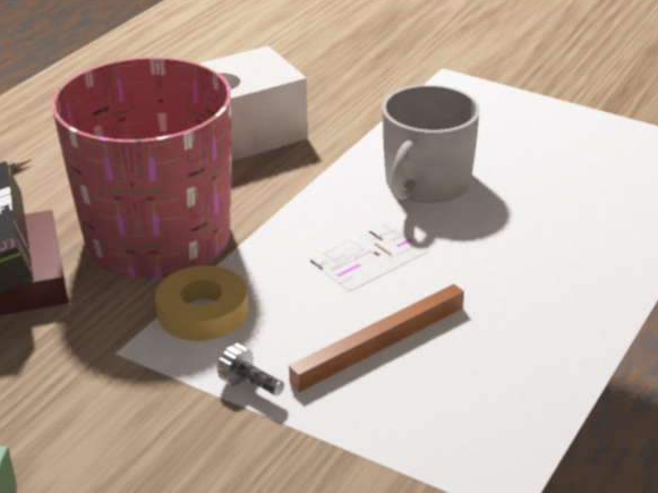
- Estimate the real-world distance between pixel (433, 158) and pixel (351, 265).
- 0.125 meters
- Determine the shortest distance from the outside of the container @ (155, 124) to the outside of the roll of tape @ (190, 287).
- 0.017 meters
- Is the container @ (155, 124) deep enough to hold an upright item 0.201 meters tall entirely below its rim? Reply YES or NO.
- NO
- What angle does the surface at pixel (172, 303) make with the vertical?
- 90 deg
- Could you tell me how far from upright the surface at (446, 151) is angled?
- 2 deg
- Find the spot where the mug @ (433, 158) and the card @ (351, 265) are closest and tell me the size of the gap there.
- 0.024 meters
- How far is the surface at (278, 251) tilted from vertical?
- 90 deg
